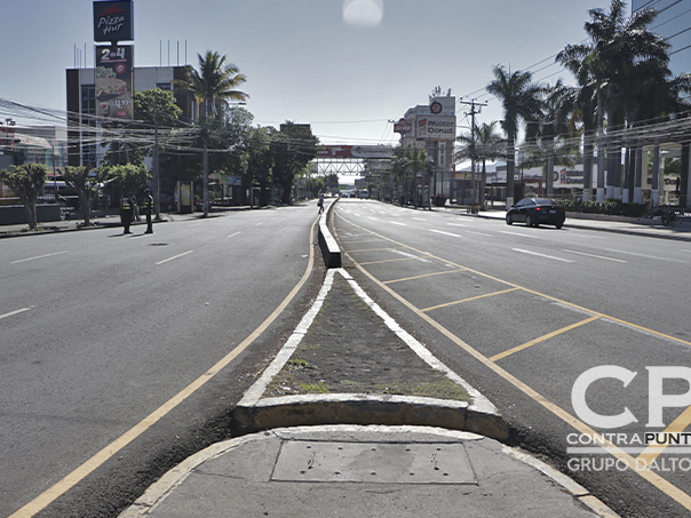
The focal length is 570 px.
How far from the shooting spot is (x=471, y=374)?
5787mm

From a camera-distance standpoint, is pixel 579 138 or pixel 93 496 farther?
pixel 579 138

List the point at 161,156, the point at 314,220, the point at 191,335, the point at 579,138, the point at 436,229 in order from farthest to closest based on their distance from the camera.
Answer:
the point at 161,156
the point at 579,138
the point at 314,220
the point at 436,229
the point at 191,335

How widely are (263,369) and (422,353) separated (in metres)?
1.70

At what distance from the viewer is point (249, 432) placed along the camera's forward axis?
14.8ft

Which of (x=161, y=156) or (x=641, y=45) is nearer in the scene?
(x=641, y=45)

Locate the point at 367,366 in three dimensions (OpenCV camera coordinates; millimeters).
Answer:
(227, 1092, 5829)

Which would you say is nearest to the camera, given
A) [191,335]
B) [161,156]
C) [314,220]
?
[191,335]

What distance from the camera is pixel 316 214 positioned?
157ft

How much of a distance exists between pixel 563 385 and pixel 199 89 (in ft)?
183

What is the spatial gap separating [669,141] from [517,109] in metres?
18.2

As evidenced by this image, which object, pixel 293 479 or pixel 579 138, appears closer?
pixel 293 479

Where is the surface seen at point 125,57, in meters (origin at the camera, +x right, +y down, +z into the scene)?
(-23.18, -21.19, 60.83)

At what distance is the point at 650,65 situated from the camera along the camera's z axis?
134ft

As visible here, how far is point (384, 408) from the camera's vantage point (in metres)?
4.60

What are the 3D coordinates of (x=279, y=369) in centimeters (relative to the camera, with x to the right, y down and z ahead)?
(-63, 107, 553)

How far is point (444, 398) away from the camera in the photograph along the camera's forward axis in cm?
470

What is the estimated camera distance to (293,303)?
9.61m

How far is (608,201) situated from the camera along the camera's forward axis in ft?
136

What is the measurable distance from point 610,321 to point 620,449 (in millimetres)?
4218

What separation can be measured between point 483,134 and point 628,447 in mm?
70966

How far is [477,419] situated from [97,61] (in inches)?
2632

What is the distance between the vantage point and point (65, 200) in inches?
1990
